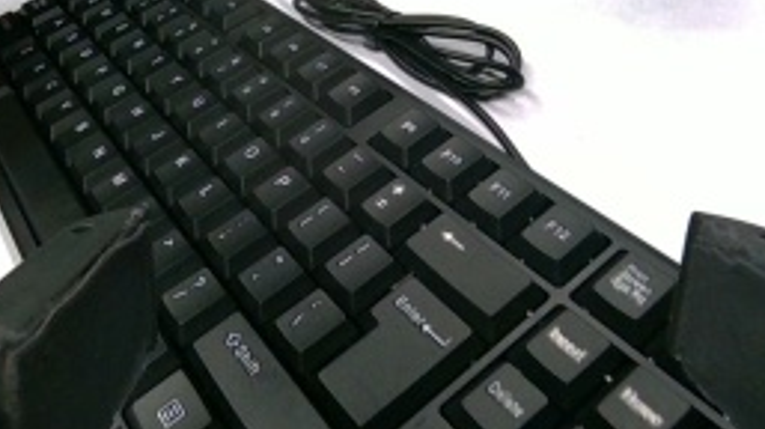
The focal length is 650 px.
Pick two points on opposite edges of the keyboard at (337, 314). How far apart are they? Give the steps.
Real size ≈ 12.7 cm
Endpoints: (120, 426), (570, 195)
Size in the image = √((570 − 120)² + (426 − 195)²) = 506 px
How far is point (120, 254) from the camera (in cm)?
7.2
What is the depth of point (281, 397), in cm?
14.6
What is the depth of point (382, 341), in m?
0.149
